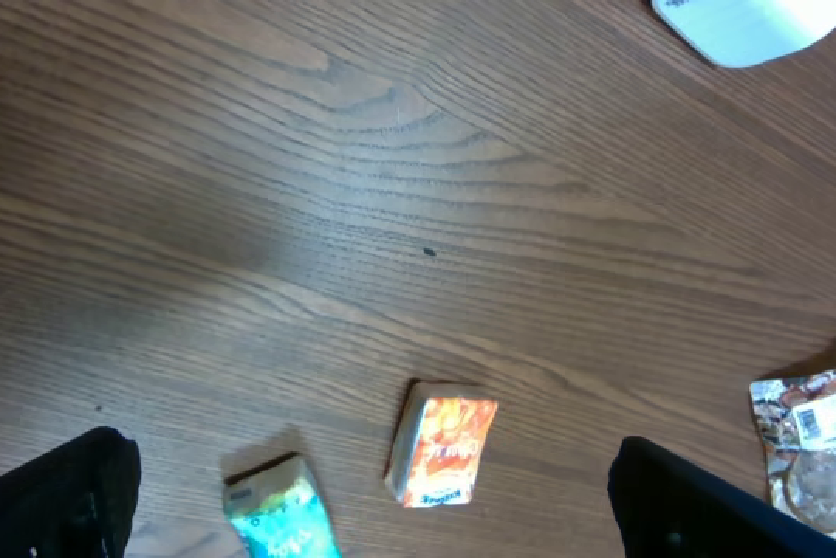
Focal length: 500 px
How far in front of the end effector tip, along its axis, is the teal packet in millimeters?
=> The teal packet is 126mm ahead.
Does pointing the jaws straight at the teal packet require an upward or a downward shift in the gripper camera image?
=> Shift down.
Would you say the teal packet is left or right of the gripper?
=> From what I can see, left.
